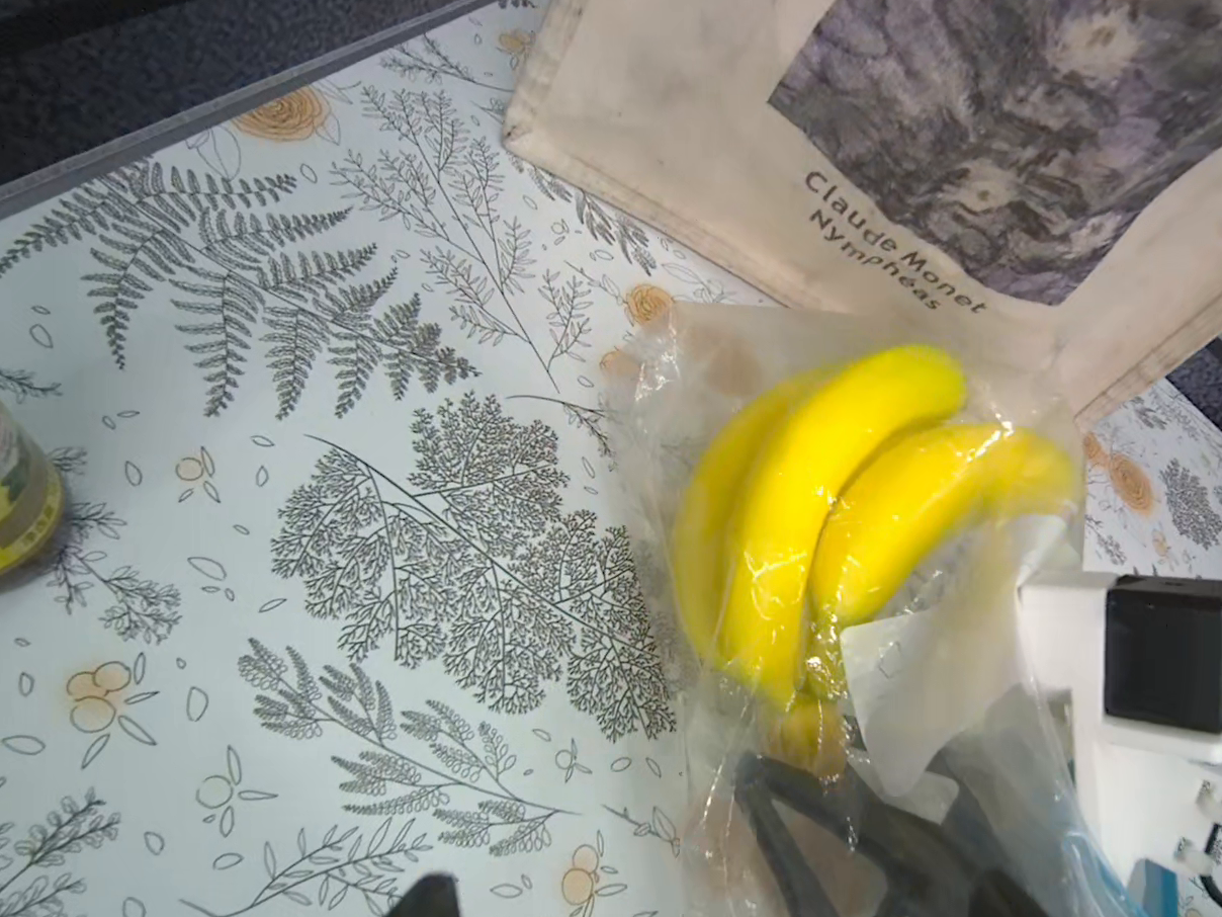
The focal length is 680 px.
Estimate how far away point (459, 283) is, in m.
0.285
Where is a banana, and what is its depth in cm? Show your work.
Location: (904, 388)
Endpoints: (724, 666), (906, 345)
Size in the image = √((906 - 724)² + (666 - 345)²) = 369 px
Actual size ≈ 12.6 cm
Distance from the camera = focal length · actual size / size in the image = 680 · 12.6 / 369 = 23.2 cm
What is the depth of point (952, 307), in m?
0.331
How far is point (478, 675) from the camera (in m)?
0.231
